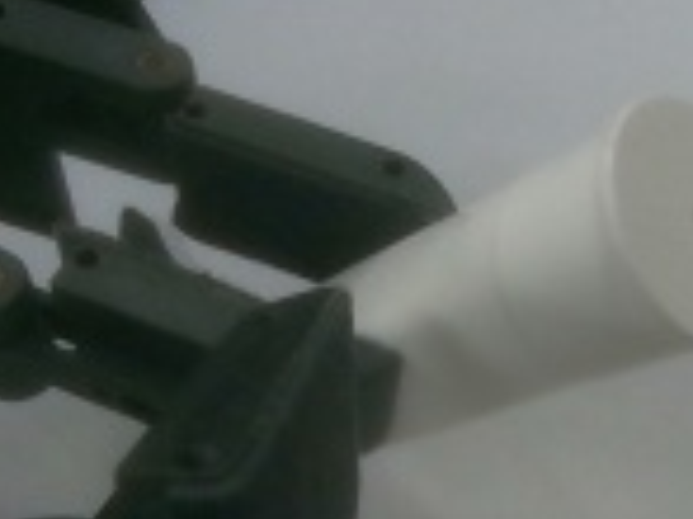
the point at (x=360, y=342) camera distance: 12.4 cm
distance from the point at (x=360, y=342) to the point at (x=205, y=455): 5.7 cm
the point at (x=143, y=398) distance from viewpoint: 12.9 cm
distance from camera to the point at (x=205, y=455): 6.8 cm
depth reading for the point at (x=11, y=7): 15.2 cm
